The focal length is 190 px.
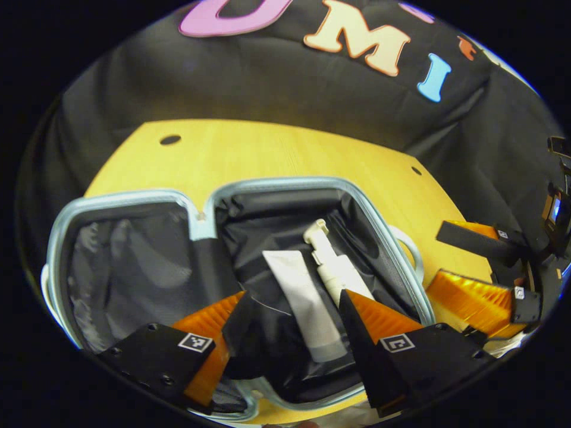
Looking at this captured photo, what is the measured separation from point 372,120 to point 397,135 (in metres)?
0.157

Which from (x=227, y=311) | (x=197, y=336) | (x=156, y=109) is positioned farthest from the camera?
(x=156, y=109)

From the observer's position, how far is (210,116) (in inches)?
17.96

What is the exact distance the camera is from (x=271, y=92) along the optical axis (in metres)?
0.406

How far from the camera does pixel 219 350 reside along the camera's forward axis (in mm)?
72

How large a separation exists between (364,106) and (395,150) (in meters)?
0.329

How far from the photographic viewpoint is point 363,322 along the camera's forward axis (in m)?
0.090

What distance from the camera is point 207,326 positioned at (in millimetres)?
90

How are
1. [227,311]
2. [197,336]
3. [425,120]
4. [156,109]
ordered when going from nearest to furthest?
[197,336] < [227,311] < [156,109] < [425,120]

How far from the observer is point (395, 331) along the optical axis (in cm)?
7.4

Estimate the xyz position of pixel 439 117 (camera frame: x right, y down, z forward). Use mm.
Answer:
(603, -448, 475)

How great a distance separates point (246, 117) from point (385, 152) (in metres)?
0.534

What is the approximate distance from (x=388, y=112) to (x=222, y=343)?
0.736 metres

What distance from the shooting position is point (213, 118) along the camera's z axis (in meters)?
0.467

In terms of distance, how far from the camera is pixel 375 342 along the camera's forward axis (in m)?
0.068

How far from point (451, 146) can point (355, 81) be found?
62.2cm

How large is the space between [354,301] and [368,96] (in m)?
0.599

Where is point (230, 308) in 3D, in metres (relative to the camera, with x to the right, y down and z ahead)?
(-0.040, 0.076, 0.116)

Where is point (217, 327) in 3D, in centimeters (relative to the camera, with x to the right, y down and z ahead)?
(-4.2, 7.7, 9.0)

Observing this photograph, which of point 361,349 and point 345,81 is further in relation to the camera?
point 345,81

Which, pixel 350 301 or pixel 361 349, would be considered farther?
pixel 350 301

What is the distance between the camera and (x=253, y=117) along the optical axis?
492 millimetres

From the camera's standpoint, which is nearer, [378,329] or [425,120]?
[378,329]
